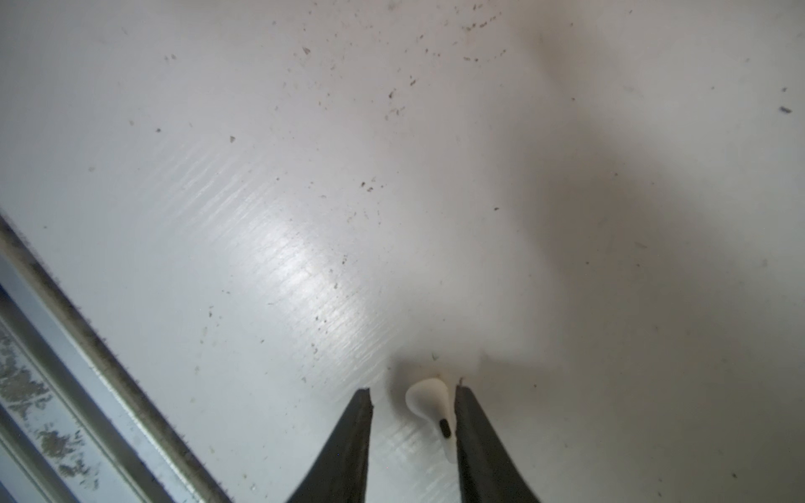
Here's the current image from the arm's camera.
Q1. How much farther forward along the gripper's pointing direction is the white earbud located at (429, 393) than the fingertips, in centimeters? Return JSON.
A1. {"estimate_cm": 1.3}

Q2. Sideways, where's the white earbud located at (429, 393) compared to the fingertips, in centimeters? Return JSON. Use signs: + is left.
A2. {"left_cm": -0.7}

